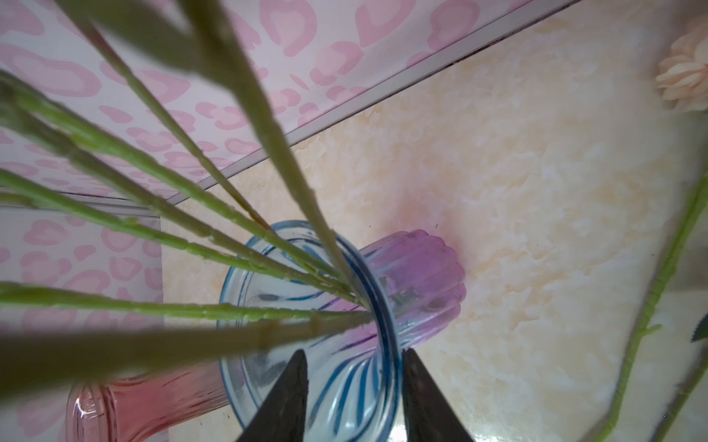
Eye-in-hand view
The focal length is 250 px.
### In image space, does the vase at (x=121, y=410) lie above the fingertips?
no

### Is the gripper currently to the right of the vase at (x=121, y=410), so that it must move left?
yes

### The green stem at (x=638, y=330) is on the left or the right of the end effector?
right

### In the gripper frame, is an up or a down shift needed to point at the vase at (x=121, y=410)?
down

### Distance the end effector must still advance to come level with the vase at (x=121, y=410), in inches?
~3.0 in

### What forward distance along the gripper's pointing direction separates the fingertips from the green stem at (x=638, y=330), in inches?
~3.2 in

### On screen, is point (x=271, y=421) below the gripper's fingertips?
yes

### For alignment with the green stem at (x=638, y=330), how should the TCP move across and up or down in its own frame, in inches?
9.4 in right, then 3.2 in down

